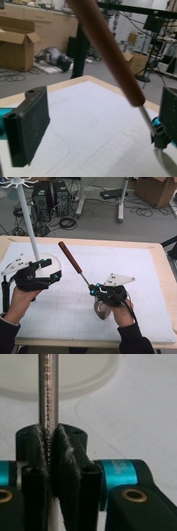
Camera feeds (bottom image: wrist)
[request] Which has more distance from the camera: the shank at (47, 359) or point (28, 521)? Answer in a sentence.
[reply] Given point (28, 521) and the shank at (47, 359), the farther one from the lens is the shank at (47, 359).
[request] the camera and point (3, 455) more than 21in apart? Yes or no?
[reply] No.
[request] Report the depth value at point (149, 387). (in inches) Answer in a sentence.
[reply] Measured from the camera, point (149, 387) is 14.6in away.
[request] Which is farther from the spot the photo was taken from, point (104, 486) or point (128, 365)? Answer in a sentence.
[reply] Of point (104, 486) and point (128, 365), the more remote from the camera is point (128, 365).
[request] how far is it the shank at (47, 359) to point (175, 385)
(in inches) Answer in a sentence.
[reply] The vector from the shank at (47, 359) to point (175, 385) has a length of 12.1in.
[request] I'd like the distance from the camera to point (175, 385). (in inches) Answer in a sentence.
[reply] The distance between the lens and point (175, 385) is 15.0in.
